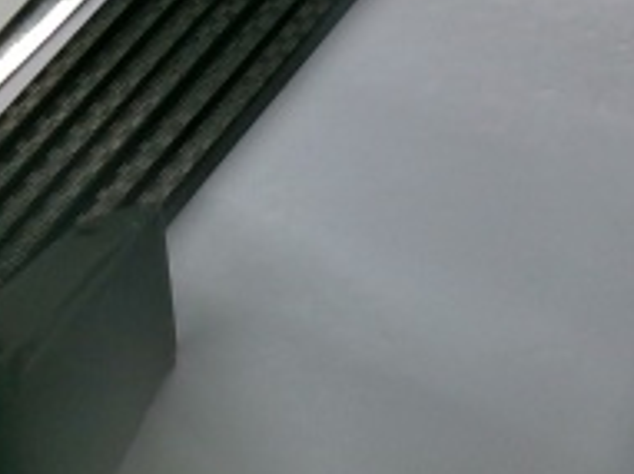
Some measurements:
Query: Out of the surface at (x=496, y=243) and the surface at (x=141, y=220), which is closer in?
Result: The surface at (x=141, y=220).
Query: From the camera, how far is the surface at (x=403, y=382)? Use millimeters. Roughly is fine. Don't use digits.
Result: One hundred two millimetres.
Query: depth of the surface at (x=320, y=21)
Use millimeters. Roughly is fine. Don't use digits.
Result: One hundred twenty-four millimetres.
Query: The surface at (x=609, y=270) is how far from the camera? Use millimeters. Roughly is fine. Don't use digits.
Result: One hundred five millimetres.
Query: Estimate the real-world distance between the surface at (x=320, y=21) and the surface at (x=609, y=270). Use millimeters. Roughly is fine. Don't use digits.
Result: Sixty-four millimetres.
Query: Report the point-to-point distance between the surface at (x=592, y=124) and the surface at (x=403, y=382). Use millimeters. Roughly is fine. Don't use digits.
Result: Fifty-three millimetres.
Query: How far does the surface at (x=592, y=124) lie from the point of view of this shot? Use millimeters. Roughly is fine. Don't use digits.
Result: One hundred fifteen millimetres.
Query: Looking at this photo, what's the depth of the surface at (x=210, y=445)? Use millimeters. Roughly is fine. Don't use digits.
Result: One hundred one millimetres.
